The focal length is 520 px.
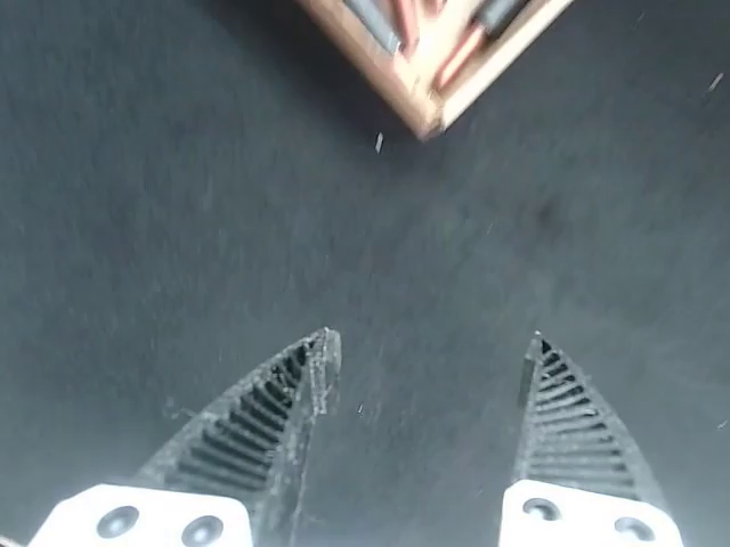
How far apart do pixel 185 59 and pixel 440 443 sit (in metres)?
0.232

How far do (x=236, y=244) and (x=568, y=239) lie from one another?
171mm

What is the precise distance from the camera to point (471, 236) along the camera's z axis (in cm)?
26.7

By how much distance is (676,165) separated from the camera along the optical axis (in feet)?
0.899

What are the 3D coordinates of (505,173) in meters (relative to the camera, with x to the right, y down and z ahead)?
(0.075, -0.048, 0.267)

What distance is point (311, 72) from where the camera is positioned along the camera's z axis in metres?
0.258

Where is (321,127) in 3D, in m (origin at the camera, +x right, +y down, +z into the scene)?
(-0.019, -0.070, 0.259)

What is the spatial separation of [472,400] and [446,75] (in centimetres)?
16.5

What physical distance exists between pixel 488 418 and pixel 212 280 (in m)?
0.159

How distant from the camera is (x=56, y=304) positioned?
0.252 meters

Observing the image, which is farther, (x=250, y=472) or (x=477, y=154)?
(x=477, y=154)

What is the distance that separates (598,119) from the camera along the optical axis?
0.269 m

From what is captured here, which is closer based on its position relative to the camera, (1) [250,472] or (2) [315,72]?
(1) [250,472]

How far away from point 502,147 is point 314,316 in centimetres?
12.9

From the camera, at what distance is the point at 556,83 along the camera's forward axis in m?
0.267

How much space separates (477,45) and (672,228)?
0.465ft

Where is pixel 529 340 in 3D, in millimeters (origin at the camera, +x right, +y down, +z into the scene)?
(89, 39, 272)

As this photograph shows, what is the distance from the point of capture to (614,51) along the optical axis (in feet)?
0.879

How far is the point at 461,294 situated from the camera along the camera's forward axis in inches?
10.55

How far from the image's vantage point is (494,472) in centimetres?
27.4

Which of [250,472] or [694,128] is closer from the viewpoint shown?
[250,472]
